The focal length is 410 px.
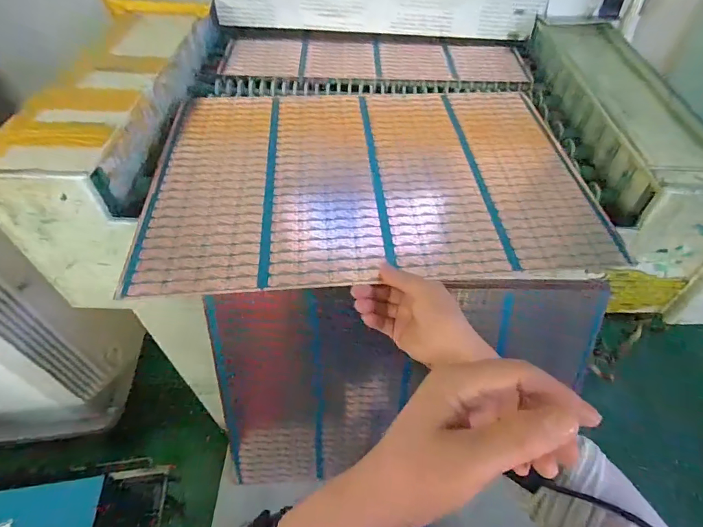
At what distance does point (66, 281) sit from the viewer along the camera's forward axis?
645 mm

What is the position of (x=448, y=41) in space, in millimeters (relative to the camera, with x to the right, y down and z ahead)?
(219, -496, 912)

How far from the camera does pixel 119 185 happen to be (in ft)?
1.908

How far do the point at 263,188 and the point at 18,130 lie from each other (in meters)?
0.305

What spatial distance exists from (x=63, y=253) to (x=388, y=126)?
0.510 m

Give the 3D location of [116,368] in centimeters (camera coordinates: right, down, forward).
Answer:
(-69.2, 31.0, 128.0)

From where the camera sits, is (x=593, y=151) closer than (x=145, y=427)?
Yes

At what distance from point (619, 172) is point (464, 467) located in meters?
0.564

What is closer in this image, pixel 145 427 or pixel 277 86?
pixel 277 86

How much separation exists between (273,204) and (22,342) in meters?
0.858

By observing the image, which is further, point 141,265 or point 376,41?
point 376,41

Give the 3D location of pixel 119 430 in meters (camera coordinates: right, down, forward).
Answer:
(-0.705, 0.510, 1.319)

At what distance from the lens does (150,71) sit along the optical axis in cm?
69.0

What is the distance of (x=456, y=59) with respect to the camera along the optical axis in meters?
0.881

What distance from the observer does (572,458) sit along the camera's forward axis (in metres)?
0.235

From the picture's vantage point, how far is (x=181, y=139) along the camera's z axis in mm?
655

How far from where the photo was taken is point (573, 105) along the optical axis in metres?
0.733

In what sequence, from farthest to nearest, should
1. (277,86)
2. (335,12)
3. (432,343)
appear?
(335,12) → (277,86) → (432,343)

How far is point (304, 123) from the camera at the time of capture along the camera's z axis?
0.677m

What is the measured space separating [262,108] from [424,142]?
0.913 feet

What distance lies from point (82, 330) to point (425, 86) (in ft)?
3.507

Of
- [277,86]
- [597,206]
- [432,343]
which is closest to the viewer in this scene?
[432,343]

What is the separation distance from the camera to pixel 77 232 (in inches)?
22.70
